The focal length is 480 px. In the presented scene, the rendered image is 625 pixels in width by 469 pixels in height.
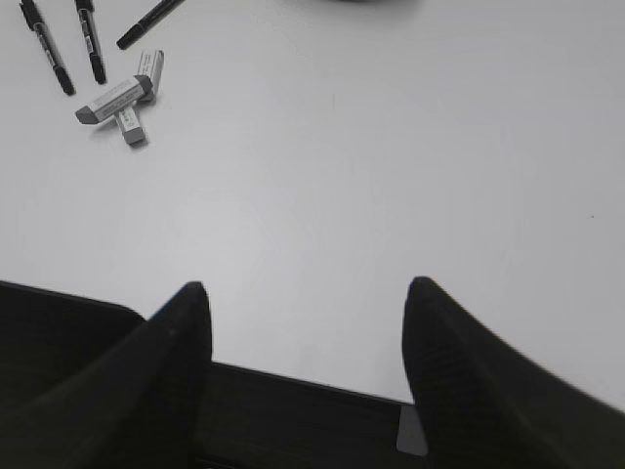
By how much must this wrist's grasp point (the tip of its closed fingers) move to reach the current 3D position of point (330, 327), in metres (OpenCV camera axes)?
(0.012, 0.051, 0.207)

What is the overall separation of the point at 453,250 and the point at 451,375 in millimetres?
275

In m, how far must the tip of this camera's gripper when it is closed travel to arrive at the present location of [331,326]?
0.214

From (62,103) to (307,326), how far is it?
29.1 centimetres

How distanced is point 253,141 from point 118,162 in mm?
110

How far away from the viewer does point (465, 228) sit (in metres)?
0.362

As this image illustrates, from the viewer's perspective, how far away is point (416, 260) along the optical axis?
13.79 inches

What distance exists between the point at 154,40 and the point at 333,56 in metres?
0.169

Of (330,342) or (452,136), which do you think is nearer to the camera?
(330,342)

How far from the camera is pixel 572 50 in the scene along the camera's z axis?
0.441m

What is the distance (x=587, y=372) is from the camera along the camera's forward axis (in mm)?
314

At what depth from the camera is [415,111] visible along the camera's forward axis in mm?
412

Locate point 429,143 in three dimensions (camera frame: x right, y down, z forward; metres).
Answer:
(0.095, -0.061, 0.397)

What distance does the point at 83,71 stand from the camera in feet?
1.434

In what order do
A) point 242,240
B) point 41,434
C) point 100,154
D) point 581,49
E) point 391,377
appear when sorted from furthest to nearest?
1. point 581,49
2. point 100,154
3. point 242,240
4. point 391,377
5. point 41,434

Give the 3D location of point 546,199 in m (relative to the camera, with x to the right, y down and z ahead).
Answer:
(0.179, -0.013, 0.372)

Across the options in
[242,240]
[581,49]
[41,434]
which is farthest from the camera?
[581,49]

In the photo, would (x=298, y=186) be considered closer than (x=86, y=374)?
No

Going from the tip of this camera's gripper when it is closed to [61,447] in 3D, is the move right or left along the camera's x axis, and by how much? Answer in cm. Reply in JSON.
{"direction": "left", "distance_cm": 3.0}

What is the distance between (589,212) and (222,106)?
0.307m

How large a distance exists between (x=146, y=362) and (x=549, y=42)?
1.563ft

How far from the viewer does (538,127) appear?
40.3 cm

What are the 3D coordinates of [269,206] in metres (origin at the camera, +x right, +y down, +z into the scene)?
(-0.035, -0.007, 0.372)

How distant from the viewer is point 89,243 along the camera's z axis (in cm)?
36.0

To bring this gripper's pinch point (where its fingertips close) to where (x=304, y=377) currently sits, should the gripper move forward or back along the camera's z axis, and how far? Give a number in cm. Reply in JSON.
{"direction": "forward", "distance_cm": 19.3}

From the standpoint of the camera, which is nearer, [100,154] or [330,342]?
[330,342]

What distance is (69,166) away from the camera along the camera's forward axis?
0.391 meters
